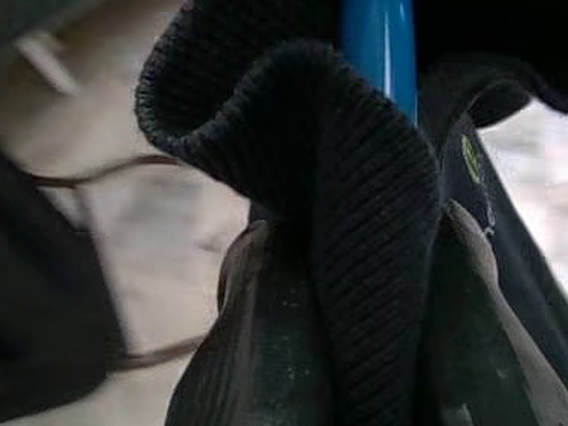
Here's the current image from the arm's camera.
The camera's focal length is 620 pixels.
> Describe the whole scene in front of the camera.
A black ribbed knit fabric is bunched up between two dark gripper fingers in the middle of the view. A shiny blue rod-like object stands behind its top edge, and a pale, blurry surface shows in the background. Dark shapes sit at the left and right, with thin brown curved strips at the left.
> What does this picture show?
It shows a close-up of a dark gripper at a folded piece of black ribbed fabric, with a shiny blue object behind it.
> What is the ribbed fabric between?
The two gripper fingers
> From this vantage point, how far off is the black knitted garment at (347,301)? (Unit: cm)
Approximately 5.9 cm
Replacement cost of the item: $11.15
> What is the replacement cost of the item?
$11.15
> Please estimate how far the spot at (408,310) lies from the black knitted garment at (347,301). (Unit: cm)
Approximately 0.6 cm
